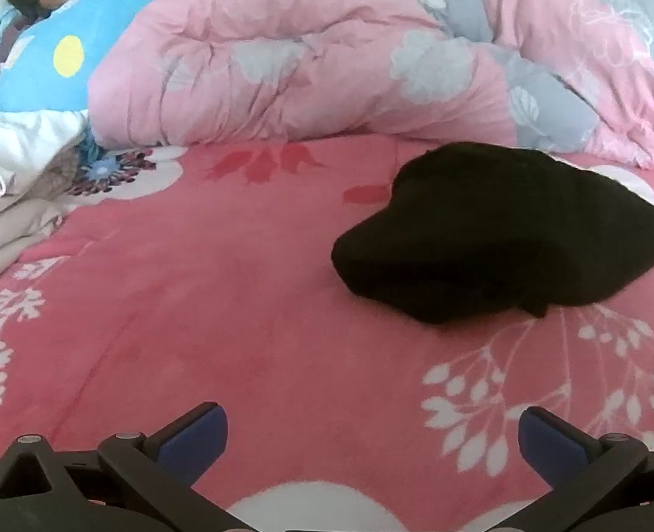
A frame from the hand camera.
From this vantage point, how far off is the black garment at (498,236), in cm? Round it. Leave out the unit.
28

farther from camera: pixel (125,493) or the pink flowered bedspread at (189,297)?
pink flowered bedspread at (189,297)

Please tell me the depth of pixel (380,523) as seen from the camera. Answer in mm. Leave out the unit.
167

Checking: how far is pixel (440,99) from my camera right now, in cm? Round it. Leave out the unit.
47

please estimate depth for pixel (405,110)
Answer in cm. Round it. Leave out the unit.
48

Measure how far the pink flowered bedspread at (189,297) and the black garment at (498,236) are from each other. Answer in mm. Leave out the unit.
206

